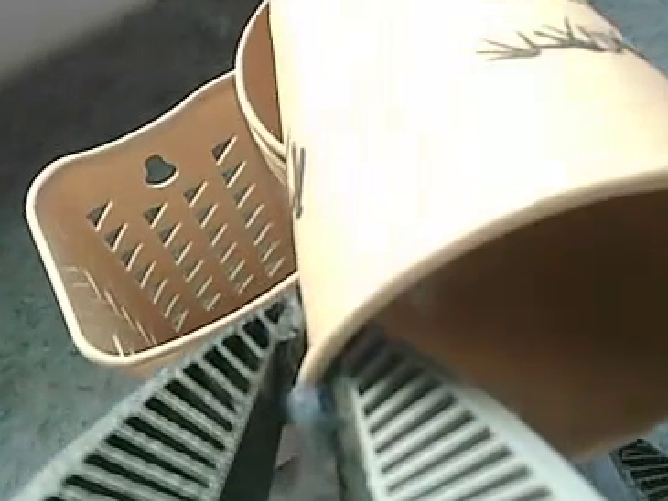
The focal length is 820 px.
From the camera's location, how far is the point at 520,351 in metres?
0.16

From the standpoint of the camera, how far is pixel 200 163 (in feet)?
0.94

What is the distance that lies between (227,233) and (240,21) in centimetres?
20.2

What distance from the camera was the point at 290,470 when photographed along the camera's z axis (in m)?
0.36

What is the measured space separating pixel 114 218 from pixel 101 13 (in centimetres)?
25.3

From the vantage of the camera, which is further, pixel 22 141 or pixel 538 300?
pixel 22 141

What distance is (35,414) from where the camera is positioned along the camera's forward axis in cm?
38.9

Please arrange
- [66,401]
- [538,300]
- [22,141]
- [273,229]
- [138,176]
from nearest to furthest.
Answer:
[538,300], [138,176], [273,229], [66,401], [22,141]

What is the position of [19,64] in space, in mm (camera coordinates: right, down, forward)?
(-188, -111, 486)

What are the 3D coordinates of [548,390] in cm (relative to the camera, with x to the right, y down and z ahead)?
(4.0, 2.6, 15.7)

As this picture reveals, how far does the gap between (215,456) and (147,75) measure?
1.331ft

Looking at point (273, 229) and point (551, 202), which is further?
point (273, 229)

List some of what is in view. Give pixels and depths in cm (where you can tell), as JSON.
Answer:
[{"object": "tan paper cup", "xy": [511, 192]}, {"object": "cream slotted basket", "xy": [165, 236], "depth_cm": 31.2}]

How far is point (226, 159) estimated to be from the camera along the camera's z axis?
29.1 centimetres

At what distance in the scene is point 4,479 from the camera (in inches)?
14.82

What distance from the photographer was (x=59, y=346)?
40.3 cm

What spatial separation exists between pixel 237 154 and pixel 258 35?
2.38 inches

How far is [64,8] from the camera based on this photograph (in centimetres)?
47.5
